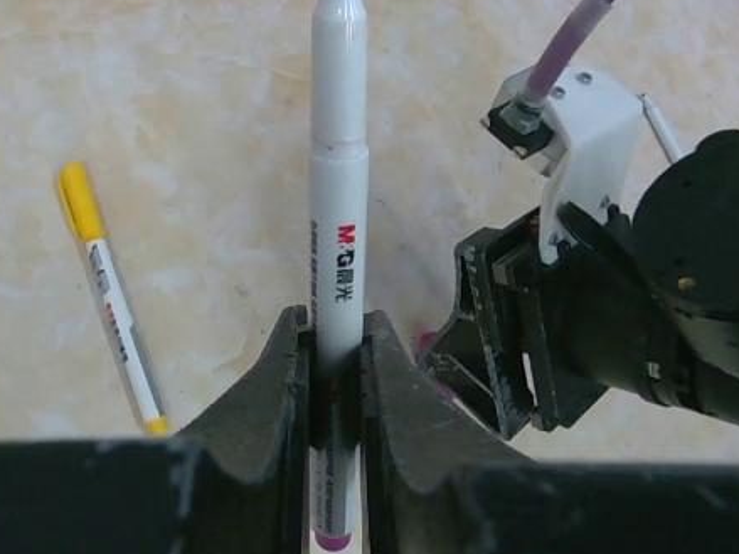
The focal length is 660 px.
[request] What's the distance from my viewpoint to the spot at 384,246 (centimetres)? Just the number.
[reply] 39.8
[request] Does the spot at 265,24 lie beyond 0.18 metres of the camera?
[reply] Yes.
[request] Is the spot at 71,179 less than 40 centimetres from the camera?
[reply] Yes.
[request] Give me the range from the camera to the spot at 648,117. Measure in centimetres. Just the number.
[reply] 52.8
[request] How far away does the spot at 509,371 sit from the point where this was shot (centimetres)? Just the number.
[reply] 30.1
